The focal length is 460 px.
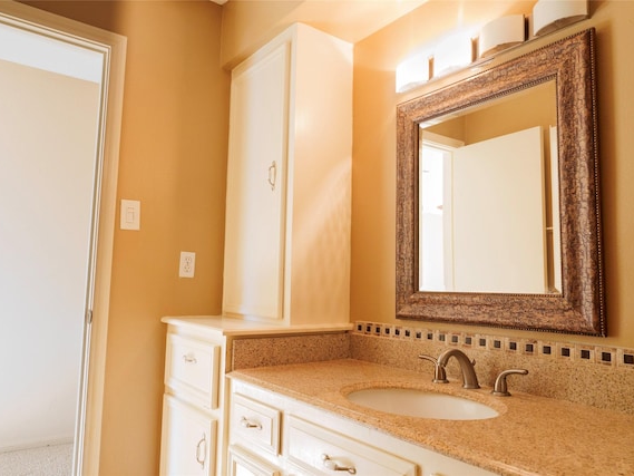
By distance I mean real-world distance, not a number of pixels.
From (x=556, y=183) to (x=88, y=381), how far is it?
1870 mm

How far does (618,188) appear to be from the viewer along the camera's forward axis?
120 cm

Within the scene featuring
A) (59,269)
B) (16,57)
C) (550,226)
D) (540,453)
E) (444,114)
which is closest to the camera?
(540,453)

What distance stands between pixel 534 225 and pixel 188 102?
164cm

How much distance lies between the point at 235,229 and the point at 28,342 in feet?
6.22

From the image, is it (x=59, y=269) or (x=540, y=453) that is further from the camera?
(x=59, y=269)

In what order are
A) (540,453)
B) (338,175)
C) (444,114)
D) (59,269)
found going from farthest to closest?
(59,269) > (338,175) > (444,114) > (540,453)

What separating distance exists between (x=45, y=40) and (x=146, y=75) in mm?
418

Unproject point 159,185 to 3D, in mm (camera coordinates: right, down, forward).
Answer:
(-721, -240, 2095)

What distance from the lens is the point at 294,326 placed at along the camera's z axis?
1777 millimetres

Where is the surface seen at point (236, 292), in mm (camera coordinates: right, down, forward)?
(-372, 253, 2123)

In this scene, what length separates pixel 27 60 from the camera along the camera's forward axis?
2658 mm

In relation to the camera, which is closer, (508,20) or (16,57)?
(508,20)

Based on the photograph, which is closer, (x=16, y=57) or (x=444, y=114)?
(x=444, y=114)

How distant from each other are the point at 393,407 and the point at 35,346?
2671 mm

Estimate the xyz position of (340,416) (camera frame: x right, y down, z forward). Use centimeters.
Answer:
(6, 43, 111)

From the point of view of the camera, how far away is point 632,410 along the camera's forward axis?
113cm

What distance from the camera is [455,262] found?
1575 mm

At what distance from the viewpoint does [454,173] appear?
1609 mm

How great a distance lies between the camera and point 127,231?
1987 mm

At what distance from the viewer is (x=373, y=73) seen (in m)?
1.95

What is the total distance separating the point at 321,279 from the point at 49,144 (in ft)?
7.94

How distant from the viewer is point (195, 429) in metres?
1.73
